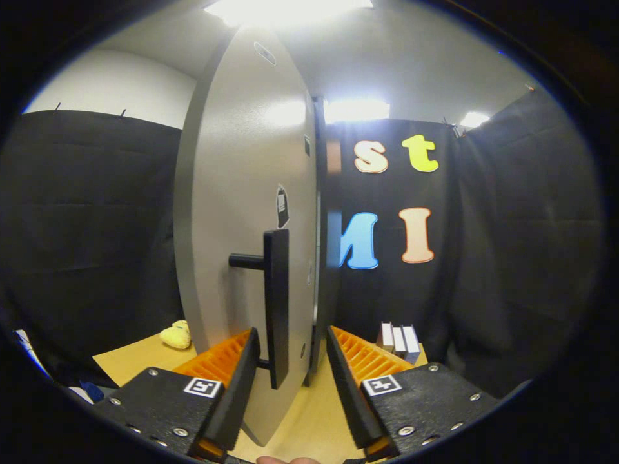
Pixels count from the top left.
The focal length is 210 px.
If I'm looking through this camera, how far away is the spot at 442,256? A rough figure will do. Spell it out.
eight hundred fifty-eight millimetres
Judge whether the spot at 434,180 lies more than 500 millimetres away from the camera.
yes
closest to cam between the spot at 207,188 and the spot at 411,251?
the spot at 207,188
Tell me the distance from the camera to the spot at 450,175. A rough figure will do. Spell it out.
eight hundred seventy-eight millimetres
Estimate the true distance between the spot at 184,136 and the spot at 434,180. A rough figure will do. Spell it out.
one thousand ninety-three millimetres
